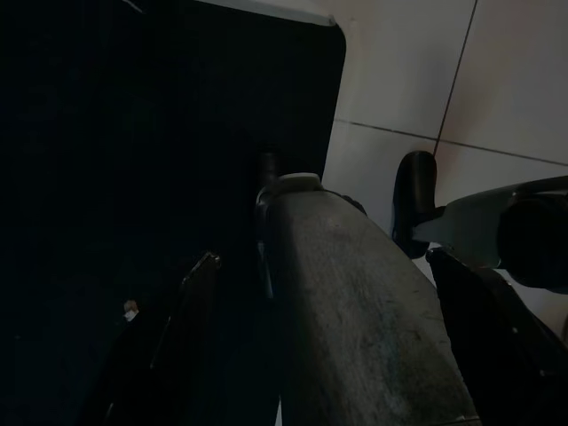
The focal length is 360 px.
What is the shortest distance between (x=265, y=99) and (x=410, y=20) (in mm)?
294

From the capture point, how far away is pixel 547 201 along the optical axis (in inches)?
13.01

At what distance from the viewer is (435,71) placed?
2.172 feet

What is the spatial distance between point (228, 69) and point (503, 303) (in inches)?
24.54

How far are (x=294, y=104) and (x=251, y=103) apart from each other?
0.08 metres

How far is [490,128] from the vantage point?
682 millimetres

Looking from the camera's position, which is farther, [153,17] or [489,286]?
[153,17]

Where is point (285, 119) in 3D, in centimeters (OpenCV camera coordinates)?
(-0.3, -16.7, 65.4)

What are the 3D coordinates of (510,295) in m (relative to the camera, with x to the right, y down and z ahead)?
(0.049, 0.018, 0.078)

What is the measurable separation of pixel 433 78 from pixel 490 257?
39.4cm

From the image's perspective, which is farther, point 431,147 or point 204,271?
point 431,147

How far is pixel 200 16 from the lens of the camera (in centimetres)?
59.4

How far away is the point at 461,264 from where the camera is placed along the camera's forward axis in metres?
0.09

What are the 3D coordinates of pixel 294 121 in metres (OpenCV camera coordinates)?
(0.013, -0.163, 0.651)

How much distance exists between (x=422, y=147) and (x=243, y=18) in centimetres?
39.3

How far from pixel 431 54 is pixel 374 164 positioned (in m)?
0.22

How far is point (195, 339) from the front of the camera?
9.0cm

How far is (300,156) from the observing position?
66.8 centimetres

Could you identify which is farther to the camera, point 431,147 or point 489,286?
point 431,147

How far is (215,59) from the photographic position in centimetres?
61.7

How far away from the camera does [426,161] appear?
641mm
